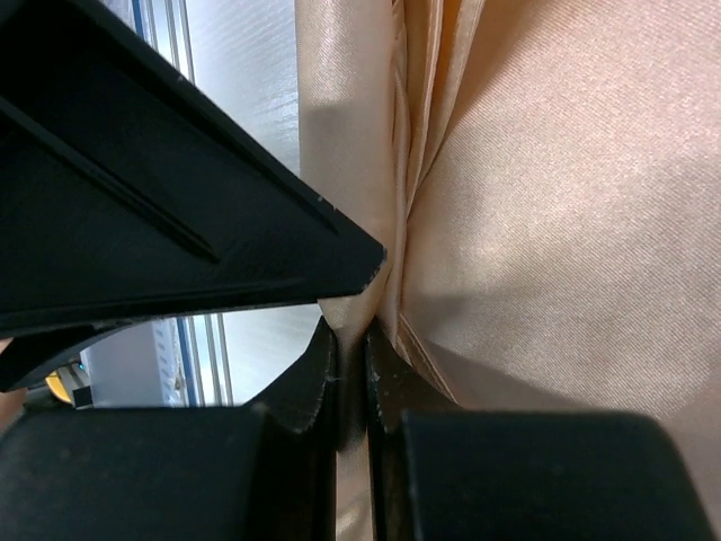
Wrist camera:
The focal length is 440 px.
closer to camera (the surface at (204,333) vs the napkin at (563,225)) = the napkin at (563,225)
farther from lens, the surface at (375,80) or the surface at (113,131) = the surface at (375,80)
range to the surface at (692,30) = 78 millimeters
